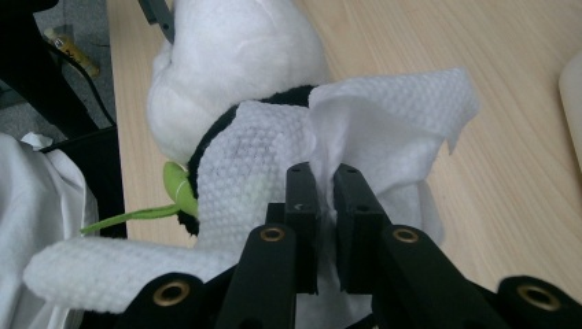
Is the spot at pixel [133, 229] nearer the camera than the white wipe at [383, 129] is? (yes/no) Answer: No.
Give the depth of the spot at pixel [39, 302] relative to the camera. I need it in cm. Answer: 27.2 cm.
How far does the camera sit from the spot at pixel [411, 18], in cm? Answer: 32.0 cm.
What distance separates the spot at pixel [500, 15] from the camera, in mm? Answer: 315 mm.
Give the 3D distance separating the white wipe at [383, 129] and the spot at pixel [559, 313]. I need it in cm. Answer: 7.1 cm.
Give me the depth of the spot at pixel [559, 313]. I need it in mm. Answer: 49 mm.
